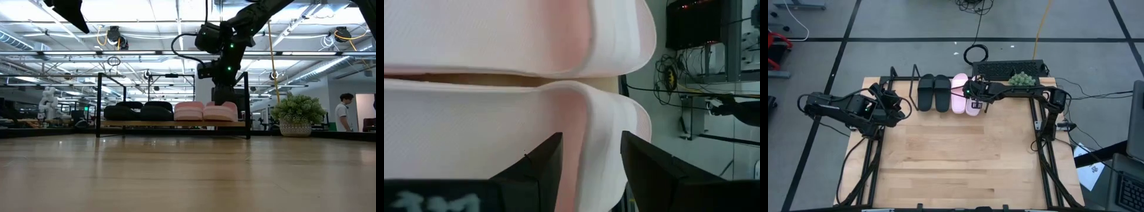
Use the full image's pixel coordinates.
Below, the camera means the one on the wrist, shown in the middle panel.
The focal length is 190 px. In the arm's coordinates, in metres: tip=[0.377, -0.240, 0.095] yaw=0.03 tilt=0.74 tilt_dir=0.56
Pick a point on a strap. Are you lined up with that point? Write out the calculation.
Strap: pixel (610, 118)
Going straight down, the gripper lands at: (591, 139)
Error right in the image ≈ 0.013 m
Error up in the image ≈ 0.013 m
Image right, in the arm's axes = (cos(yaw), sin(yaw)) = (cos(0.03), sin(0.03)) = (1.000, 0.030)
Image up, in the arm's axes = (-sin(yaw), cos(yaw)) = (-0.030, 1.000)
Move = error right × image right + error up × image up = 0.013 × (1.000, 0.030) + 0.013 × (-0.030, 1.000) = (0.013, 0.013) m
New position = tip + move = (0.377, -0.240) + (0.013, 0.013) = (0.390, -0.227) m
Length of the move = √(0.013² + 0.013²) = 0.018 m
Lined up (within 0.02 m)? 0.018 < 0.02, so yes
